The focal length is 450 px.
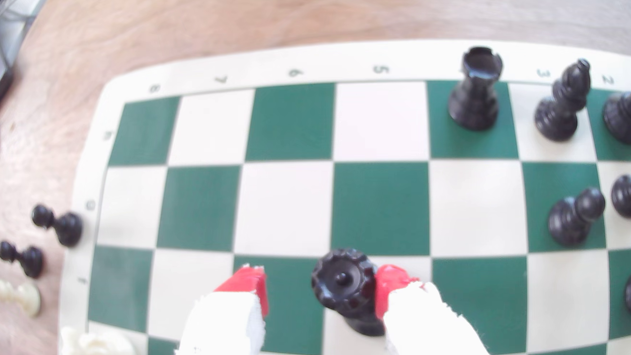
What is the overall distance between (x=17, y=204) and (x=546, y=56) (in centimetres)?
29.5

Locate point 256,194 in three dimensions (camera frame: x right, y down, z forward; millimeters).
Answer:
(-23, 6, 173)

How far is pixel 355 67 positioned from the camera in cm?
18.8

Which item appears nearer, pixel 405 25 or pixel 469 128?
pixel 469 128

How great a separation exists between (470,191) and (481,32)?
81 mm

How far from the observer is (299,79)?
7.50 inches

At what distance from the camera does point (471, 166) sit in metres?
0.161

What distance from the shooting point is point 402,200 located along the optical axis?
0.161 meters

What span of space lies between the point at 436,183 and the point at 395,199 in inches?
0.66

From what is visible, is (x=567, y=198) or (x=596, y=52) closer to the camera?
(x=567, y=198)

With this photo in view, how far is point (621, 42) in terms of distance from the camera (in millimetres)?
170

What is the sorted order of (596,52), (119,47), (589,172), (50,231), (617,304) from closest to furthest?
(617,304)
(589,172)
(596,52)
(50,231)
(119,47)

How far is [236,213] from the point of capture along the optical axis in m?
0.172

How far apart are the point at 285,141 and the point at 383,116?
0.041m

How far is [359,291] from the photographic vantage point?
4.47 inches

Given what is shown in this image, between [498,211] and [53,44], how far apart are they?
30.2cm

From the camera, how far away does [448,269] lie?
148mm

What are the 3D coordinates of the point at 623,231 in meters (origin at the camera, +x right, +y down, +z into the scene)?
(0.123, 0.021, 0.137)

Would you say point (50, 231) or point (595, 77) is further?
point (50, 231)

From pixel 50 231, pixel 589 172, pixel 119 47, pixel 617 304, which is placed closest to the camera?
pixel 617 304

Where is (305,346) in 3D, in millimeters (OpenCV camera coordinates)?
(-4, 59, 148)

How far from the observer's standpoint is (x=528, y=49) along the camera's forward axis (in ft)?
0.578

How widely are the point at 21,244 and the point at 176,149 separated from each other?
0.116 meters
